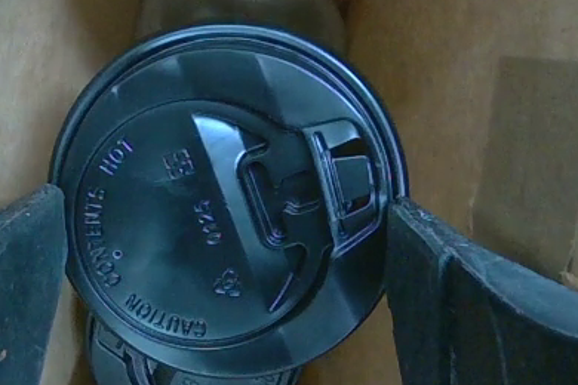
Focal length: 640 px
How wide is the lid at (230, 175) where the fingers would close on it? Give it in cm. 7.3
In this picture, how far from the camera is the lid at (230, 175)? Give it in cm. 14.3
